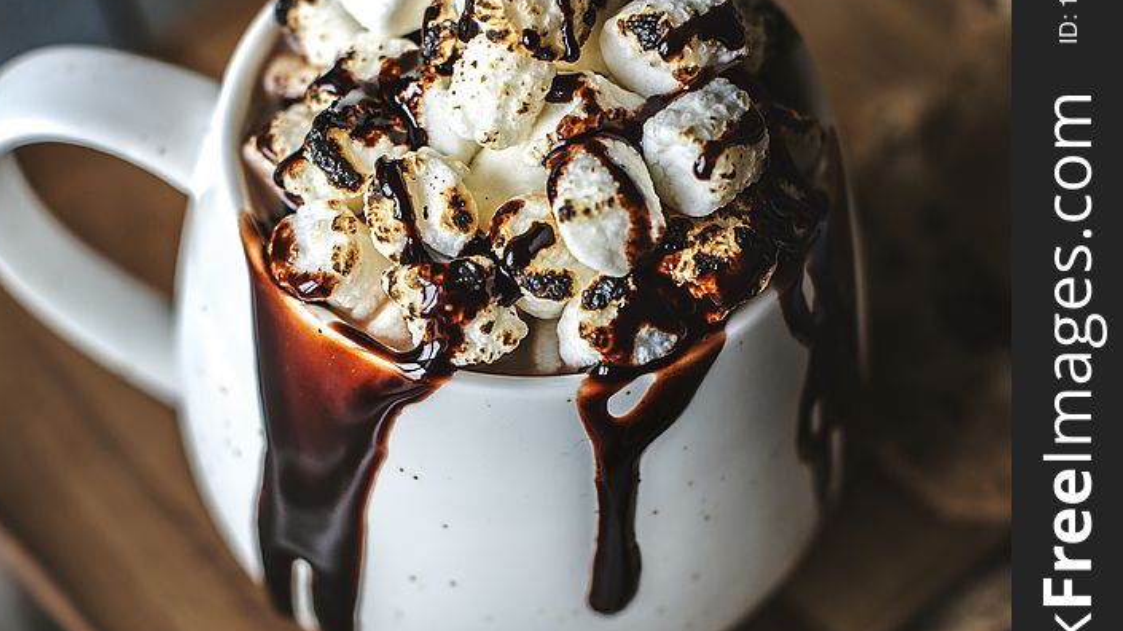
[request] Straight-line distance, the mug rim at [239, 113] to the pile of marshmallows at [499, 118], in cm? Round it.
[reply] About 5 cm.
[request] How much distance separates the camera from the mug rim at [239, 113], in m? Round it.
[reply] About 0.34 m.
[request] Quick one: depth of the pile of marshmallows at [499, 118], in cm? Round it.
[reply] About 31 cm.
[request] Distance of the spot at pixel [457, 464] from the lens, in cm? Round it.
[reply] About 33 cm.
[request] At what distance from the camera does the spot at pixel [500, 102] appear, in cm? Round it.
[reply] About 31 cm.
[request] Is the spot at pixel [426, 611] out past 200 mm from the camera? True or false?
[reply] True.
